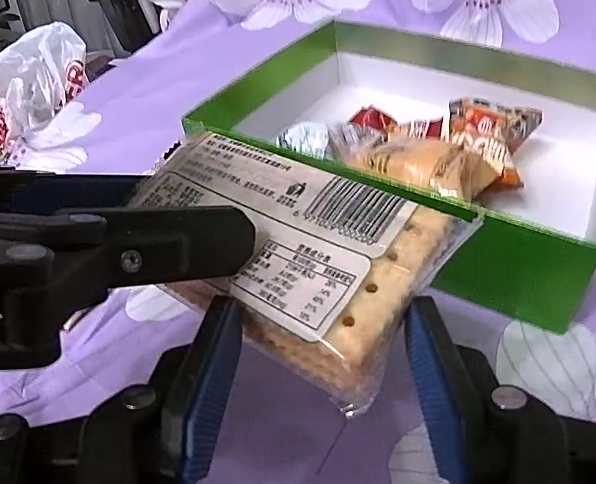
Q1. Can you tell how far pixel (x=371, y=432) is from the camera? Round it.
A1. 20 cm

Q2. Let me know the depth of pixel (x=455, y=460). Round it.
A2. 7 cm

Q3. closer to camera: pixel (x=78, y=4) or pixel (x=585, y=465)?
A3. Pixel (x=585, y=465)

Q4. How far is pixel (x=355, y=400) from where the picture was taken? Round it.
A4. 11 cm

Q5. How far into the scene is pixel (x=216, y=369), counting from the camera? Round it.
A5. 9 cm

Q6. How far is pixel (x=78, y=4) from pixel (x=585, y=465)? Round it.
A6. 211 cm

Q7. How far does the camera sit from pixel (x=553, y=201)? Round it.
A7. 29 cm

